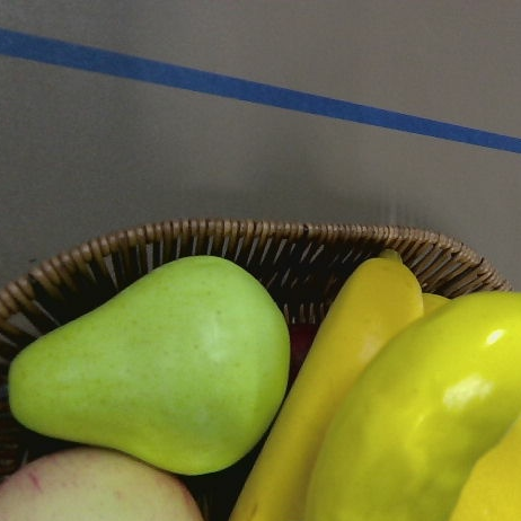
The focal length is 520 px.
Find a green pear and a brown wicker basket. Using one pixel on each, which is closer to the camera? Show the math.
Green pear: pixel (167, 377), depth ≈ 17.4 cm
Brown wicker basket: pixel (302, 262), depth ≈ 23.6 cm
Depths: 17.4 < 23.6
Closer: green pear
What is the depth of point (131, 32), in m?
0.23
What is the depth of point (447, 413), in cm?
12.2
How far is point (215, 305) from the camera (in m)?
0.18
